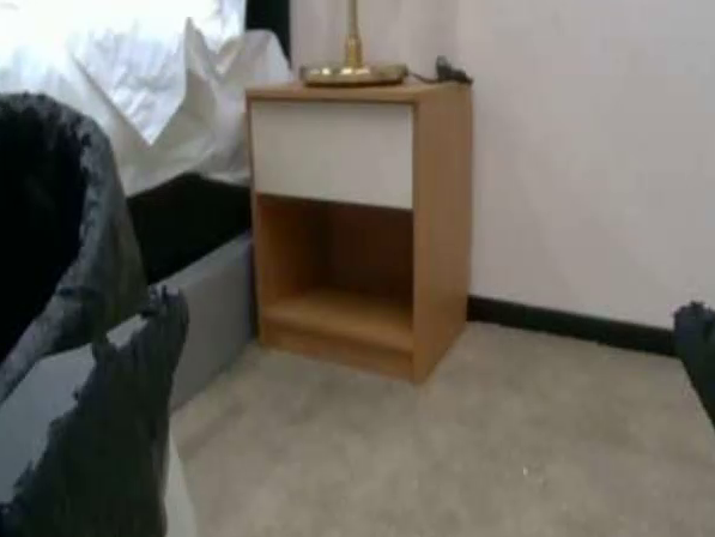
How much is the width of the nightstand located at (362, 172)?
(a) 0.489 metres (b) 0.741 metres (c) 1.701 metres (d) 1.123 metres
(a) 0.489 metres
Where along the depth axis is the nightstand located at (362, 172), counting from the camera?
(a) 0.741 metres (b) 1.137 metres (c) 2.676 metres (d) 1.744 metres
(b) 1.137 metres
